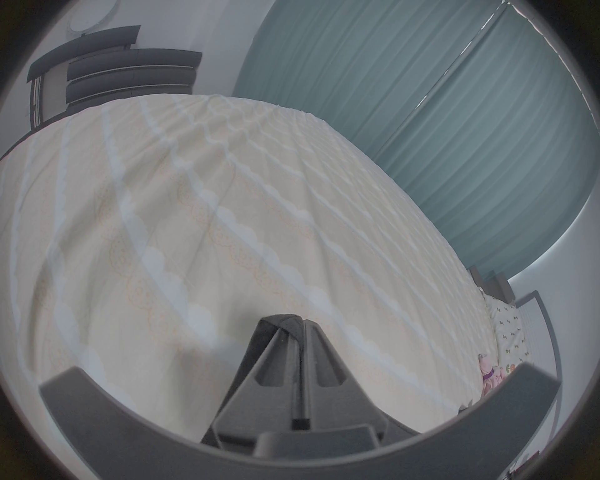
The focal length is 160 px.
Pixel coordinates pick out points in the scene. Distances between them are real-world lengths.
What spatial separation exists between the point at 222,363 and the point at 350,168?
1.671 feet

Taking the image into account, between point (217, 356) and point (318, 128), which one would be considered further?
point (318, 128)

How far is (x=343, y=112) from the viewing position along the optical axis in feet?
3.38

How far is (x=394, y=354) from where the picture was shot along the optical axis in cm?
14.5

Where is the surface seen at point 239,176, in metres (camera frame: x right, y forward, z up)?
(-0.076, 0.190, 0.080)

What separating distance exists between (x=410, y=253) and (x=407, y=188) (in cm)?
104.4

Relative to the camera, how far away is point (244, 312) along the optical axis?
10.6 centimetres

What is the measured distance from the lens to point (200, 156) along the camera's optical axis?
0.573 ft

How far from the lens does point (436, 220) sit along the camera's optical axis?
41.49 inches

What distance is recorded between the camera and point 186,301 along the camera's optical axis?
91mm

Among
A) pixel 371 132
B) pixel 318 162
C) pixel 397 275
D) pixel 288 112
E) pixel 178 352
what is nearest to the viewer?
pixel 178 352

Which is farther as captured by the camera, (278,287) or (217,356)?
(278,287)

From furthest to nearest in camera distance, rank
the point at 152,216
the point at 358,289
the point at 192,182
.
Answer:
the point at 358,289 → the point at 192,182 → the point at 152,216

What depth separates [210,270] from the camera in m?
0.11

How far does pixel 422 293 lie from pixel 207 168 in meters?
0.40

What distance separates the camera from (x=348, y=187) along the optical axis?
345 millimetres

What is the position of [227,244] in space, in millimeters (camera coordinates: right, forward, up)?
(-61, 131, -4)

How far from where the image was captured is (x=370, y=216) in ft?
1.02

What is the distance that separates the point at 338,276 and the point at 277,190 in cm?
13.2

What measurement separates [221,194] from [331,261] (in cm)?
14.0

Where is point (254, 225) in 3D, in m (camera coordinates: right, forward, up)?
(-0.044, 0.157, 0.015)

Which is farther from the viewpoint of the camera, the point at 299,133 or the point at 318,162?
the point at 299,133
